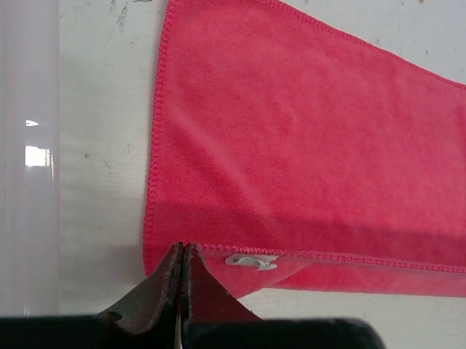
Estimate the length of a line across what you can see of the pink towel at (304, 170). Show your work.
Real size ≈ 20.8 cm
Opposite edges: (304, 14), (304, 288)
Apparent size = 288 − 14 = 274 px
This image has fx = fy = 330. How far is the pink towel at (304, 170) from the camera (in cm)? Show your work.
Distance = focal length × real size ÷ apparent size = 330 × 20.8 ÷ 274 = 25.1 cm
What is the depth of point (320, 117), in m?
0.25
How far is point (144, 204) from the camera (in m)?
0.20
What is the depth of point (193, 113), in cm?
21.7
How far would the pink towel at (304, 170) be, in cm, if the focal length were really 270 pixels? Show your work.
Distance = focal length × real size ÷ apparent size = 270 × 20.8 ÷ 274 = 20.5 cm
